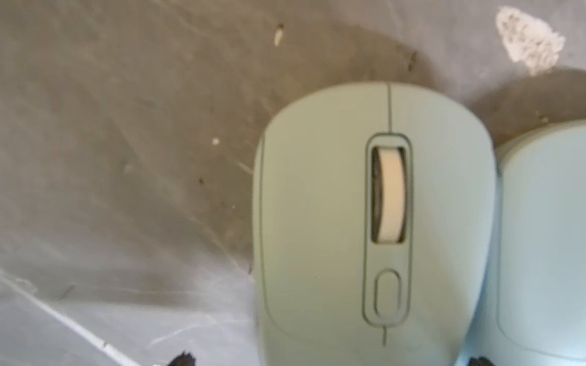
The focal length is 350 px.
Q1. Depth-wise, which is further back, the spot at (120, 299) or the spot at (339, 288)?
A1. the spot at (120, 299)

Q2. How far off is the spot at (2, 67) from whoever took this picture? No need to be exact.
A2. 87 millimetres.

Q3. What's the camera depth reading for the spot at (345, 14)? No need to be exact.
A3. Depth: 83 millimetres.

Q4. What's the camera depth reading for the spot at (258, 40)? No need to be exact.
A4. The camera is 85 millimetres from the spot at (258, 40).

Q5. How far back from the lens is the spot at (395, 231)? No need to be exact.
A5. 73 millimetres, roughly.

